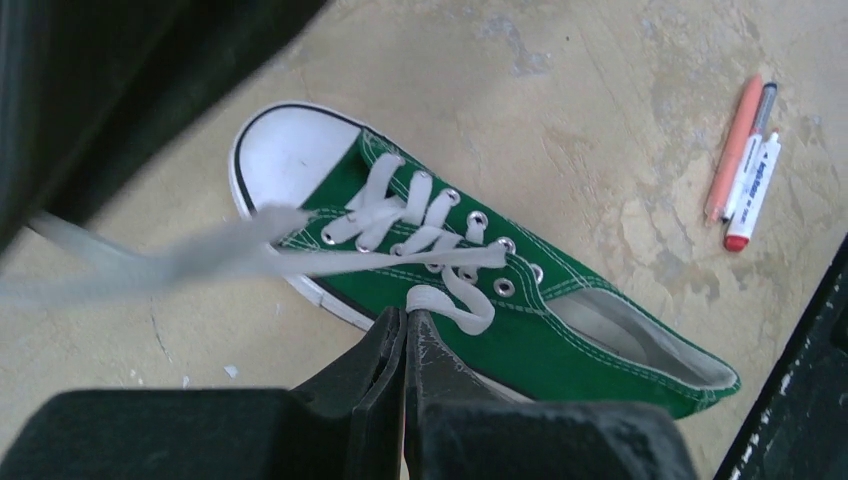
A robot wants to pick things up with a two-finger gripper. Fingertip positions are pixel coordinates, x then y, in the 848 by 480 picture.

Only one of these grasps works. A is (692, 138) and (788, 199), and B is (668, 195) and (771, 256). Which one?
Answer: A

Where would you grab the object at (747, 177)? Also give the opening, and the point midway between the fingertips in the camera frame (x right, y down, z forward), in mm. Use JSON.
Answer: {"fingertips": [[711, 138], [776, 177]], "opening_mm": 54, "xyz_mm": [224, -62, 304]}

